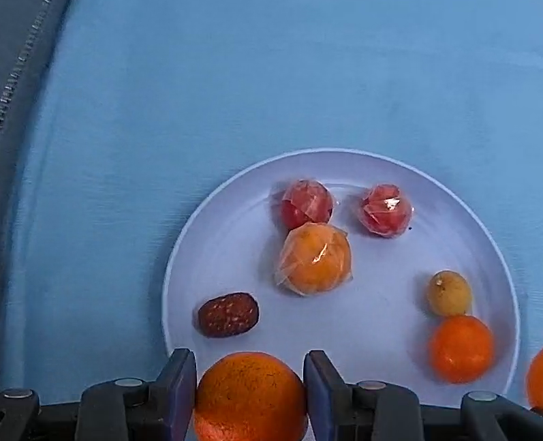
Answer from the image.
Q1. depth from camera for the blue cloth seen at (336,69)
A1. About 15.1 inches from the camera.

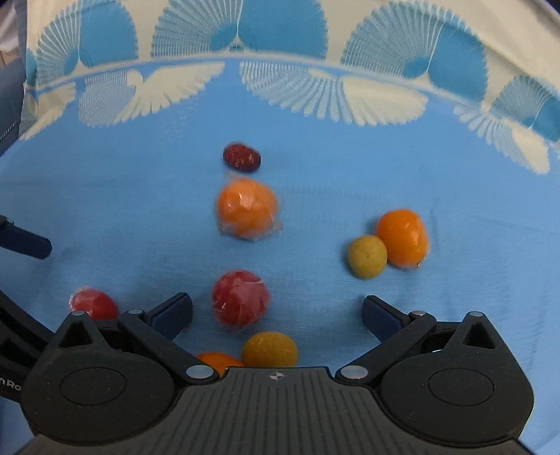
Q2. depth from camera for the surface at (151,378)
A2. About 2.0 inches from the camera.

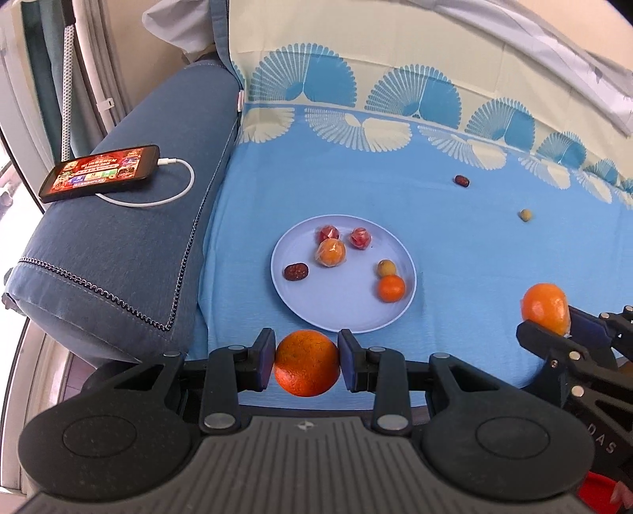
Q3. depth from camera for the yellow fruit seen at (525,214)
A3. About 20.2 inches from the camera.

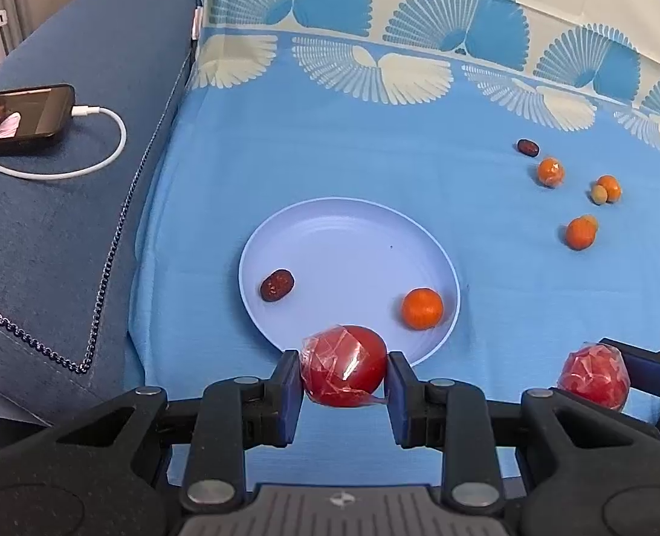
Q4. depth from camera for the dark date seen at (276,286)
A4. About 15.4 inches from the camera.

